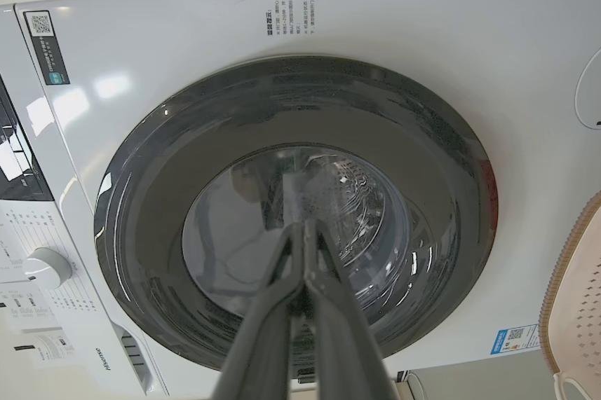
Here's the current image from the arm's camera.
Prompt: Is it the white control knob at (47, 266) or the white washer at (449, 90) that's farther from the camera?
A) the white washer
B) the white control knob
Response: B

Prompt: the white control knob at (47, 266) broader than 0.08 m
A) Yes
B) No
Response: B

